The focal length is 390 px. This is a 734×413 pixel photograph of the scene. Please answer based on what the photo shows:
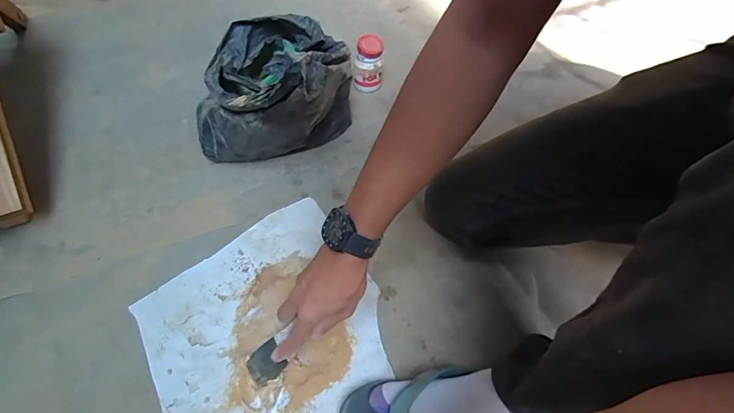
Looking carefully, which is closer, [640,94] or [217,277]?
[640,94]

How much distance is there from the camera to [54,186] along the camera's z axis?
2.048ft

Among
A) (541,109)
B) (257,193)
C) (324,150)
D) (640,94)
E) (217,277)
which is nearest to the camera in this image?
(640,94)

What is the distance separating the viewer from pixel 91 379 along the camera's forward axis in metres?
0.461

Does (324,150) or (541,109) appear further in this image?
(541,109)

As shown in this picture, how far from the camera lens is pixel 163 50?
0.903 m

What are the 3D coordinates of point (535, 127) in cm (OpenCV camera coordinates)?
(20.9, -9.9, 49.8)

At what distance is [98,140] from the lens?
70.9cm

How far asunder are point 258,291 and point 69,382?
24.6cm

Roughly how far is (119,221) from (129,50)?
0.507 meters

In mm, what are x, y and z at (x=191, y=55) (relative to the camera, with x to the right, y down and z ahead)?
(-430, -368, 912)

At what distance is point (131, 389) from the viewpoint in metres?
0.454

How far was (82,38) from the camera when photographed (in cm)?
88.2

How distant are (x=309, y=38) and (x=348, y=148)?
201mm

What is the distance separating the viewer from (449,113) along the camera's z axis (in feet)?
1.138

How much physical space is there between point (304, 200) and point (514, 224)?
318 mm

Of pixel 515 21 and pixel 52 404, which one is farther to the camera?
pixel 52 404

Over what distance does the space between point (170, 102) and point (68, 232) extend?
34.1 cm

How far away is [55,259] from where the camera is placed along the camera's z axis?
21.12 inches

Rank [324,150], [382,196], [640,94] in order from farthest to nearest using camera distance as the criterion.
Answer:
[324,150] → [640,94] → [382,196]

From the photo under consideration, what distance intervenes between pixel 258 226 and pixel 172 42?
64.7cm

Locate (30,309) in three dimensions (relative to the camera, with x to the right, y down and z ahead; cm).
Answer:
(-45.4, 13.9, 49.7)

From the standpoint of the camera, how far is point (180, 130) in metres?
0.739
